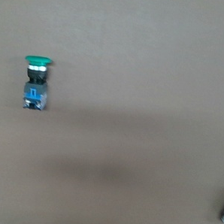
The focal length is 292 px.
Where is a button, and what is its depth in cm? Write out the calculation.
Pixel: (35, 82)
Edge pixels: (35, 108), (39, 56)
Size in the image = √((39 − 35)² + (108 − 56)²) = 52 px
Actual size ≈ 7.8 cm
Depth = focal length × actual size ÷ size in the image = 292 × 7.8 ÷ 52 = 43.8 cm
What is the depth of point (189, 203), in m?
0.50
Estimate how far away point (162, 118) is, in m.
0.47
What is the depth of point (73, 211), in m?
0.52
